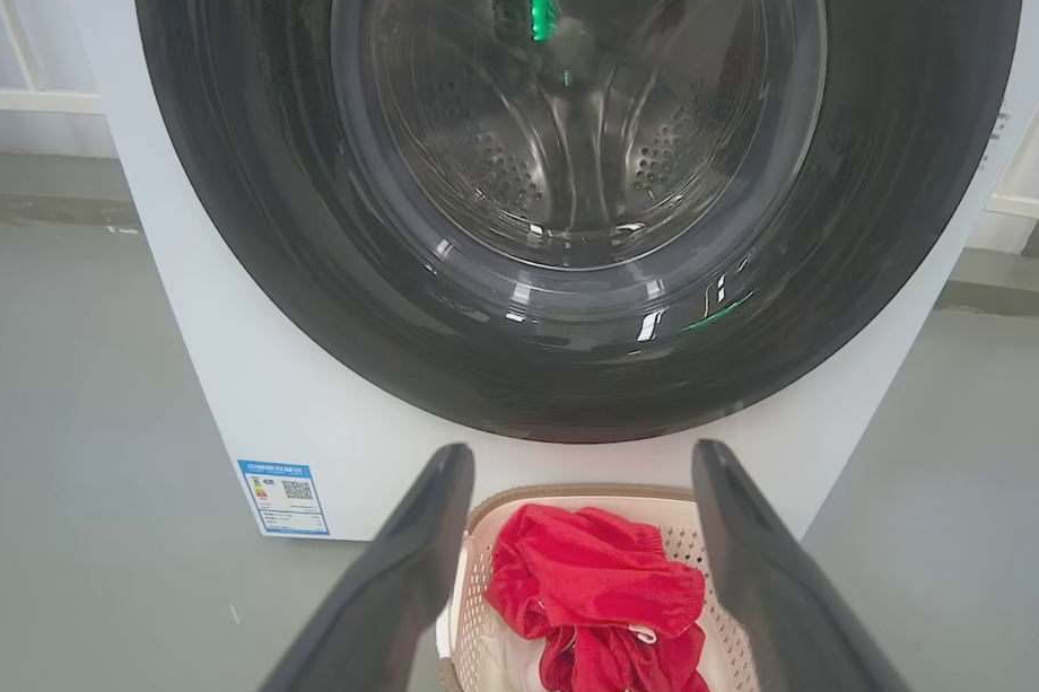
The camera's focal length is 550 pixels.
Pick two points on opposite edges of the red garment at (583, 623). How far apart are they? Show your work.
True size ~ 15.5 cm
Endpoints: (520, 634), (702, 604)
Size in pixels = sqrt((702 - 520)**2 + (634 - 604)**2) = 184 px
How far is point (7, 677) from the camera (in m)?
0.450
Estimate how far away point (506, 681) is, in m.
0.468
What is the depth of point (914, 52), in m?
0.286
